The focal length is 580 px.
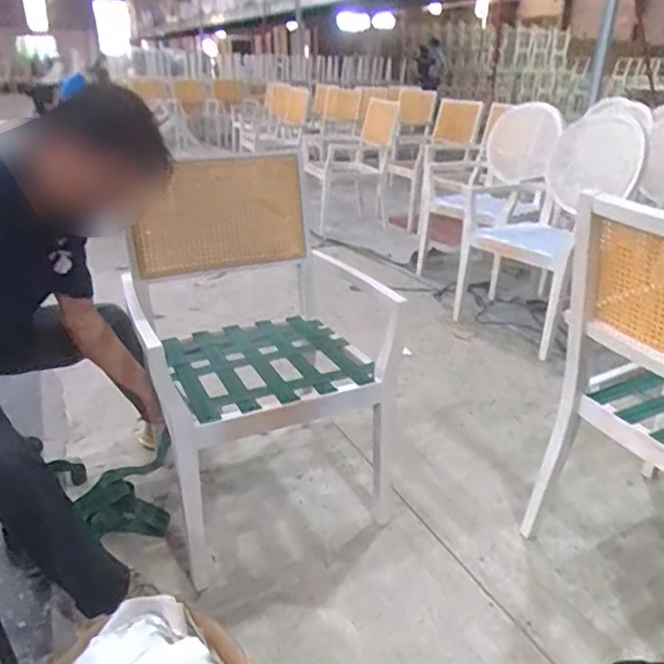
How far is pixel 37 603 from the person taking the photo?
4.249 ft

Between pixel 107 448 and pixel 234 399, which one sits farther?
pixel 107 448

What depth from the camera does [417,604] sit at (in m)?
1.290

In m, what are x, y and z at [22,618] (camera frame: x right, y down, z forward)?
(-0.676, 0.625, 1.266)

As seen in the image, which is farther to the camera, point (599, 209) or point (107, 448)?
point (107, 448)

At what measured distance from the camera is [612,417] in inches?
50.06

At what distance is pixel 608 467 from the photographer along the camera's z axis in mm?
1804

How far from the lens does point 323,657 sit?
1.188 meters

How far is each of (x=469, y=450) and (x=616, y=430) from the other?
62.4 cm

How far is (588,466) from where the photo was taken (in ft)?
5.898

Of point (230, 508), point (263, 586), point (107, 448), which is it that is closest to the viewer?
point (263, 586)

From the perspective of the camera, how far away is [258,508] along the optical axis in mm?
1584

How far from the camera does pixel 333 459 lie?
71.32 inches

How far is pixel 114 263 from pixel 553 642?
91.49 inches

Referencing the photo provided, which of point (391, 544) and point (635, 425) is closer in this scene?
point (635, 425)

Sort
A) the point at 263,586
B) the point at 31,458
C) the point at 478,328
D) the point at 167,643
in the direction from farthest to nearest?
the point at 478,328, the point at 263,586, the point at 31,458, the point at 167,643

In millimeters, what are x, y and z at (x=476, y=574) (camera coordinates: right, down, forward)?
(343, 575, 1373)

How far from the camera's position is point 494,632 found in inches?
48.71

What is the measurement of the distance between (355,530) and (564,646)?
536 millimetres

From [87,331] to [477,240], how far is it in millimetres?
1733

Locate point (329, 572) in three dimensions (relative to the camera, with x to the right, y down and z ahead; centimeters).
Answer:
(-0.6, 57.6, 138.6)

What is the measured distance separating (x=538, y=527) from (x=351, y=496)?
19.70 inches

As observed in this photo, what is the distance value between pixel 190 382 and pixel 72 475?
2.009ft
